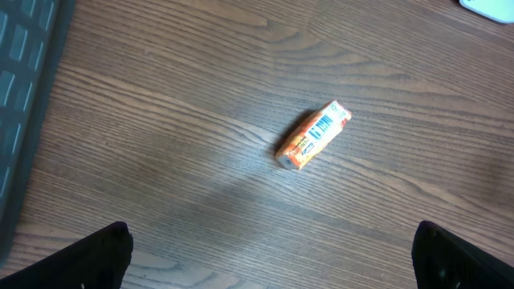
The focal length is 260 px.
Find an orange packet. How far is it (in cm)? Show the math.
Pixel: (320, 128)
Opposite edges: (282, 164), (342, 106)
Span in pixels = sqrt((342 - 282)**2 + (164 - 106)**2) = 83 px
True span ~ 8.0 cm
Depth = focal length * true span / span in pixels = 260 * 8.0 / 83 = 25.1 cm
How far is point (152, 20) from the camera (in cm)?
28.4
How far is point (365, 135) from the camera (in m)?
0.306
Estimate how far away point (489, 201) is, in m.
0.321
